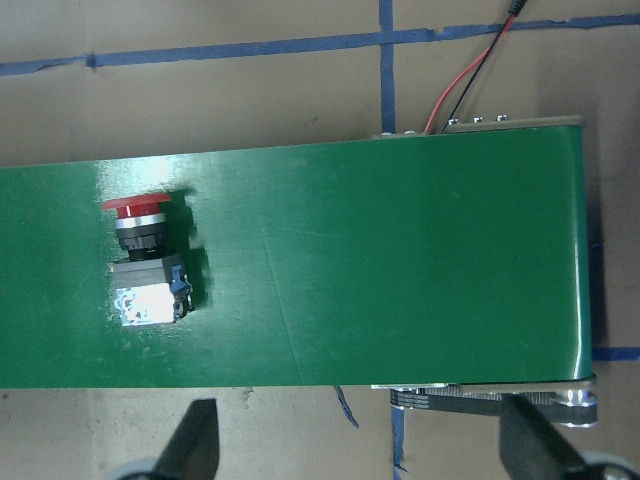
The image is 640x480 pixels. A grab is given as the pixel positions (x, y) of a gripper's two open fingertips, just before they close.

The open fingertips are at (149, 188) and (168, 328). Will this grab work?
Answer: Yes

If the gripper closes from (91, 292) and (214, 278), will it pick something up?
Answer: Yes

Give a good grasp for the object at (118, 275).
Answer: [[96, 274], [206, 252]]

